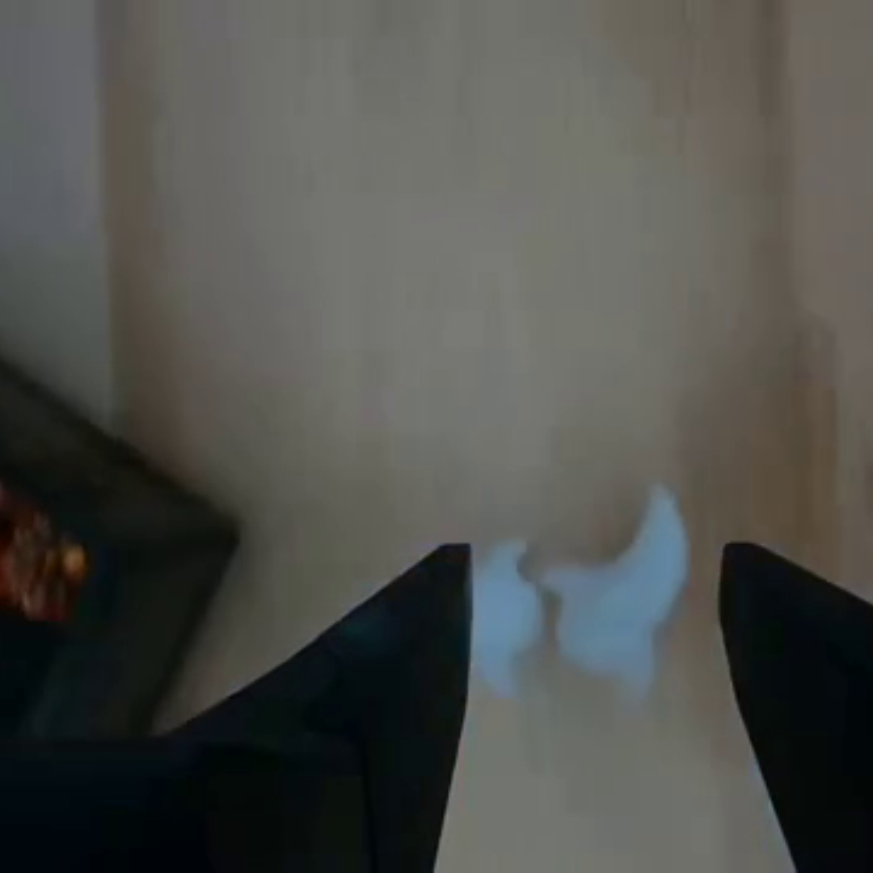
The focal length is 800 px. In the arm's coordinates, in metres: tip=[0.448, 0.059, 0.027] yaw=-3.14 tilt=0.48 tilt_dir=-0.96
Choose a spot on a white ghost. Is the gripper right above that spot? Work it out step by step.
White ghost: pixel (626, 590)
Spot straight below the gripper: (628, 549)
Offset right in the picture ~ 0.000 m
Offset up in the picture ~ -0.007 m
Picture right, in the arm's axes = (cos(yaw), sin(yaw)) = (cos(-3.14), sin(-3.14)) = (-1.000, -0.002)
Picture up, in the arm's axes = (-sin(yaw), cos(yaw)) = (0.002, -1.000)
Move = offset right * picture right + offset up * picture up = 0.000 * (-1.000, -0.002) + (-0.007) * (0.002, -1.000) = (0.000, 0.007) m
Goal = tip + move = (0.448, 0.059) + (0.000, 0.007) = (0.448, 0.066) m
Length of the move = sqrt(0.000**2 + 0.007**2) = 0.007 m
Lined up (within 0.02 m)? 0.007 < 0.02, so yes
